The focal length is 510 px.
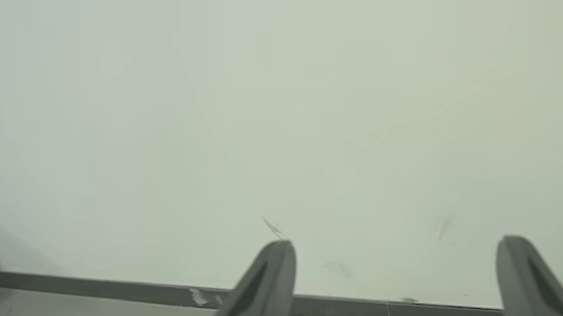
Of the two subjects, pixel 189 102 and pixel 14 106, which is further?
pixel 14 106

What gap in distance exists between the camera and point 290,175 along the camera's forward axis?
70.0 centimetres

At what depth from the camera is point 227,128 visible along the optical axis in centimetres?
70.6

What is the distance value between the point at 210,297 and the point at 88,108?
36.0 centimetres

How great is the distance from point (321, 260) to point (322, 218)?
0.266ft

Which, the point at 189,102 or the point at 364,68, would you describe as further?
the point at 189,102

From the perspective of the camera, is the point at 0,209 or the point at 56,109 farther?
the point at 0,209

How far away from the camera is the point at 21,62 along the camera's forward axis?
810 millimetres

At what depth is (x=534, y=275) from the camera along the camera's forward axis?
0.287 ft

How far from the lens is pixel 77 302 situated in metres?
1.063

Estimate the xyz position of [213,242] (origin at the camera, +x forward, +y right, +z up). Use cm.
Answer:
(83.2, -10.4, -13.4)

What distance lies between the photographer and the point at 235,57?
646 mm

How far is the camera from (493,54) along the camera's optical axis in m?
0.504

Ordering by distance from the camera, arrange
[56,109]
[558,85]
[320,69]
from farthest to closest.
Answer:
1. [56,109]
2. [320,69]
3. [558,85]

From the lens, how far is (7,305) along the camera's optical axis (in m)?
1.121

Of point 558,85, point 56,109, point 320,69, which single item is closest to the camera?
point 558,85

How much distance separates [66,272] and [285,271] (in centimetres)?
106.3

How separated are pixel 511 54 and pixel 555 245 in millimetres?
243

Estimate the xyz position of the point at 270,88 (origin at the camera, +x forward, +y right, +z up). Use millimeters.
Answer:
(644, -9, 83)

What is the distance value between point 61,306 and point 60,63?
529mm

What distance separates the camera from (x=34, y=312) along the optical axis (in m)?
1.071

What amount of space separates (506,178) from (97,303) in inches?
32.42

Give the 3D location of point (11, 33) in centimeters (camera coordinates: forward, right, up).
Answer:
(78.8, -36.0, 16.5)
